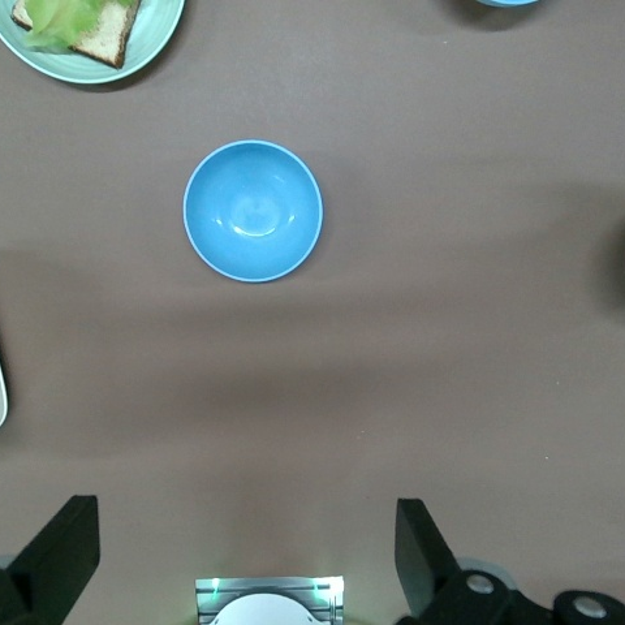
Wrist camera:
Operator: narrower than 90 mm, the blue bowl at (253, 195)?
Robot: no
